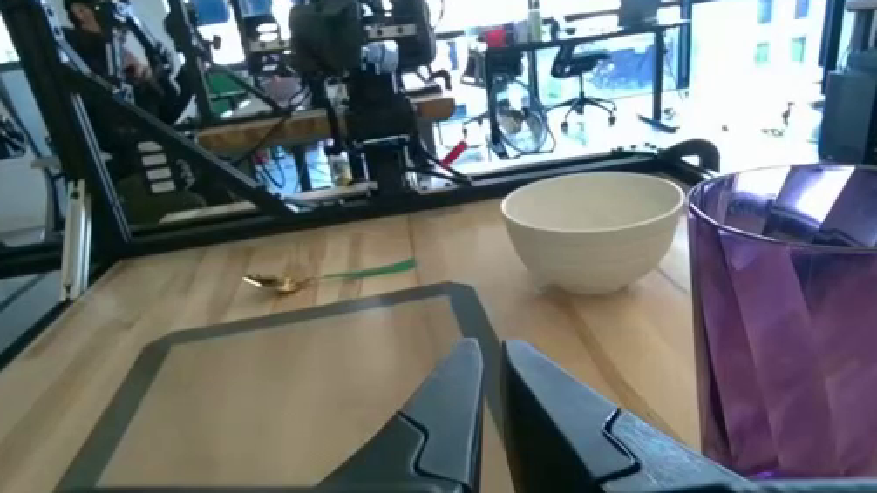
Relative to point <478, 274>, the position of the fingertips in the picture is lower.
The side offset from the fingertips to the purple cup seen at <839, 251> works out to 10.0 centimetres right.
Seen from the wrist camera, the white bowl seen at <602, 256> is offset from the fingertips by 10.9 centimetres right.
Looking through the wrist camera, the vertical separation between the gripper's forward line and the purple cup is 0.6 centimetres up.
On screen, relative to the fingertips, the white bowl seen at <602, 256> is higher.
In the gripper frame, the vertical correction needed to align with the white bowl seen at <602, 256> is 8.7 centimetres down.
